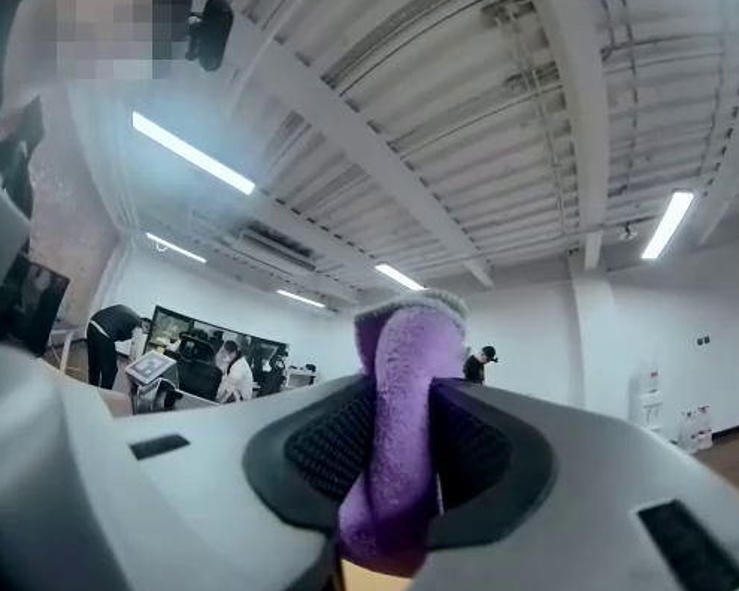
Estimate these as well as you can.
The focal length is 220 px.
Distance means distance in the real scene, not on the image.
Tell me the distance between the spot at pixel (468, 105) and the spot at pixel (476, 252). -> about 2141 mm
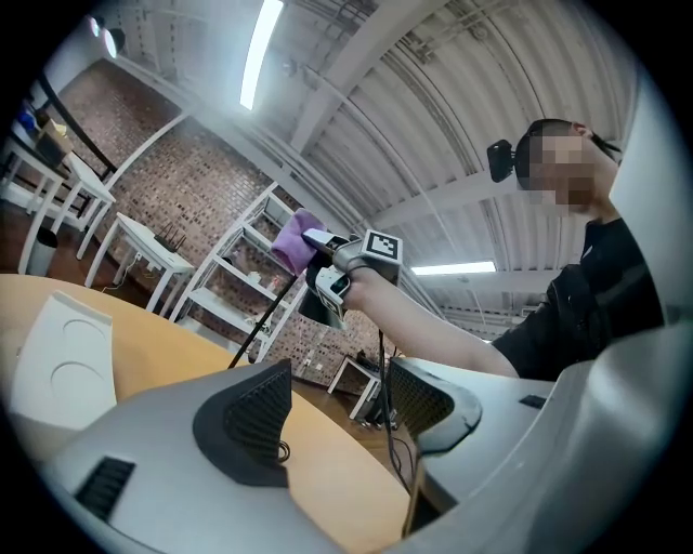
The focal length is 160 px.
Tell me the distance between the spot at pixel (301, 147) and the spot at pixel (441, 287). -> about 3491 mm
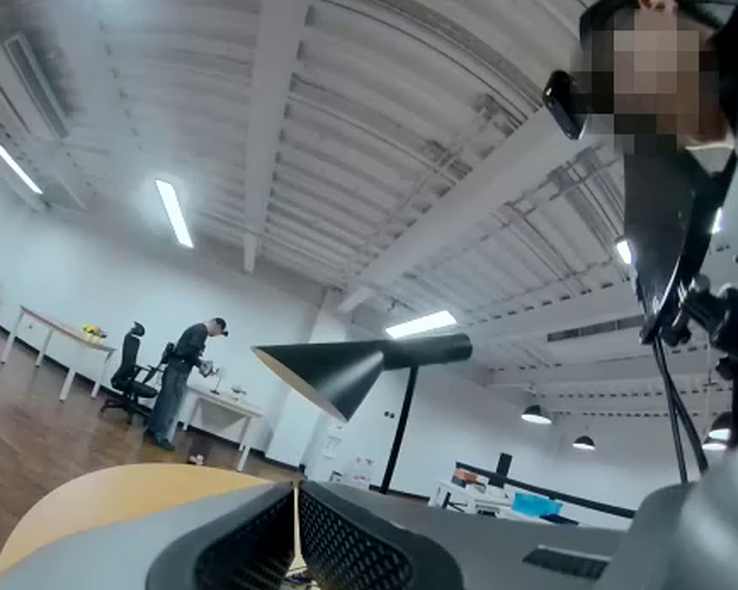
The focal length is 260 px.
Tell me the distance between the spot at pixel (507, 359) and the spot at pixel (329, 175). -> about 4166 mm
